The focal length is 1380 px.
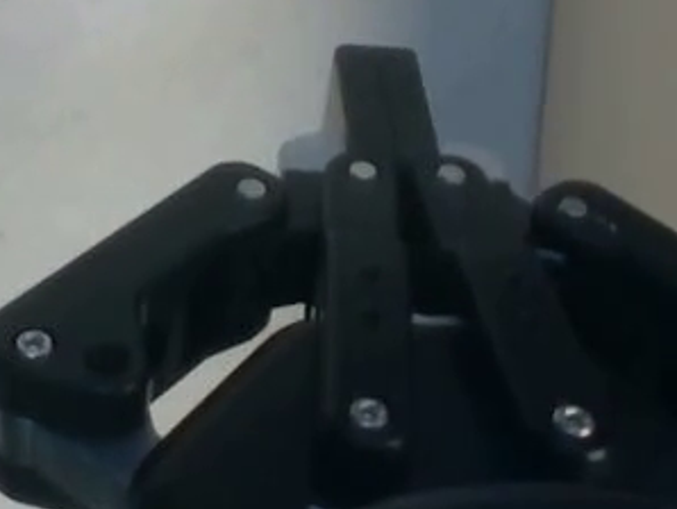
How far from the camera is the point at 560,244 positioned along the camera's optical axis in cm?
18.2

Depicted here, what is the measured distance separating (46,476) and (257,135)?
0.26 meters

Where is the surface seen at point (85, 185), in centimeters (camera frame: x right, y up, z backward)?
(-7.1, 2.0, -38.3)

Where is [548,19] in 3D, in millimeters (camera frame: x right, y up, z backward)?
(62, 70, -429)

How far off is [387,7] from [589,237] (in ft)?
0.77

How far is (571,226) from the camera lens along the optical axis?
18.1 cm

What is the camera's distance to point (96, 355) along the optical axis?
151 mm

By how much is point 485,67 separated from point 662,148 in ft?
0.23

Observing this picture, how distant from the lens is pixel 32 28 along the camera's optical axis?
360 mm

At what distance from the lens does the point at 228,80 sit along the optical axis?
1.281 ft

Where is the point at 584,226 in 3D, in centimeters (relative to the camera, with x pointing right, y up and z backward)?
(3.1, 0.4, -18.1)

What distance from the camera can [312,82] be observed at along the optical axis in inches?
15.84

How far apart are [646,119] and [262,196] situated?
8.93 inches

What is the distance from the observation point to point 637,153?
38.9 cm

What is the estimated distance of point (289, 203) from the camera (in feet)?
0.58

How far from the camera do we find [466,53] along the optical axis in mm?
422
